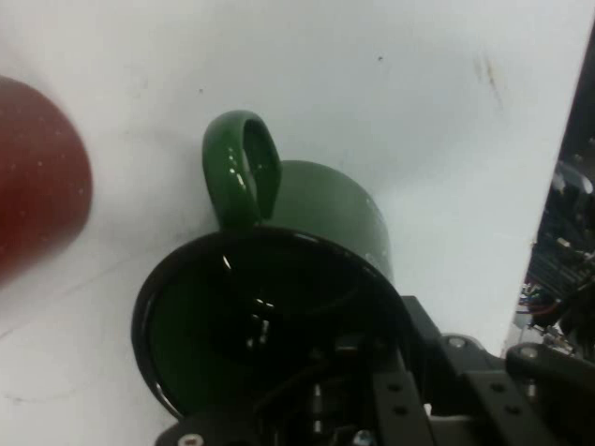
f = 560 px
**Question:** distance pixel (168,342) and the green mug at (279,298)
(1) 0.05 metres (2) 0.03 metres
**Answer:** 1

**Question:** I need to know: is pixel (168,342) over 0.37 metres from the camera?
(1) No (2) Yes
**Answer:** 1

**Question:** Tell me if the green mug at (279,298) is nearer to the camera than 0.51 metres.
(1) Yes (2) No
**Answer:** 1

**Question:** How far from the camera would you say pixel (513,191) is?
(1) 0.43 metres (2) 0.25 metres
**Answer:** 2

